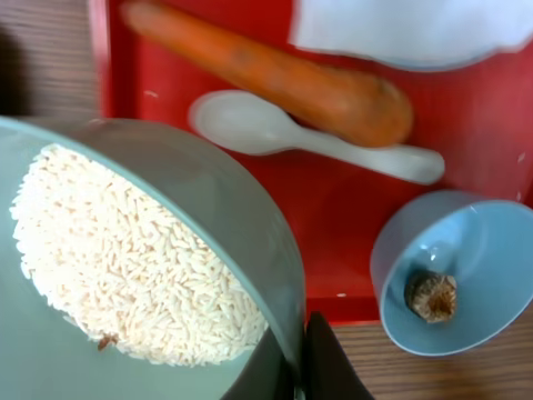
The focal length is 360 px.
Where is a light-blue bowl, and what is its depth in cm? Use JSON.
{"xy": [475, 238], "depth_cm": 26.7}
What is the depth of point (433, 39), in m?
0.170
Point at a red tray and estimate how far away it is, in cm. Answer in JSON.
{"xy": [508, 110], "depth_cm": 24.0}
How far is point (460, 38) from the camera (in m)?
0.173
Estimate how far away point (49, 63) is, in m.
0.172
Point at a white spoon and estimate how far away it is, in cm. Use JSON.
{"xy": [237, 120], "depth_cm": 18.9}
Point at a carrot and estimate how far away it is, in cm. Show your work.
Location: (348, 101)
Opposite edges: (143, 35), (411, 125)
Size in the image = √((411 − 143)² + (125 − 35)²) = 283 px
True size ≈ 13.8 cm
Depth = focal length × true size ÷ size in the image = 360 × 13.8 ÷ 283 = 17.6 cm
